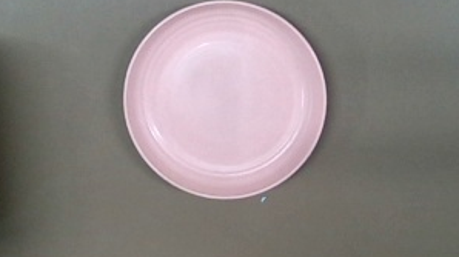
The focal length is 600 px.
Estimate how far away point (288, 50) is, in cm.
58.7
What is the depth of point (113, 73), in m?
0.614
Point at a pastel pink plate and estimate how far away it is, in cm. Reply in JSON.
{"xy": [224, 94], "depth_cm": 60.6}
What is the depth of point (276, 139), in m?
0.609
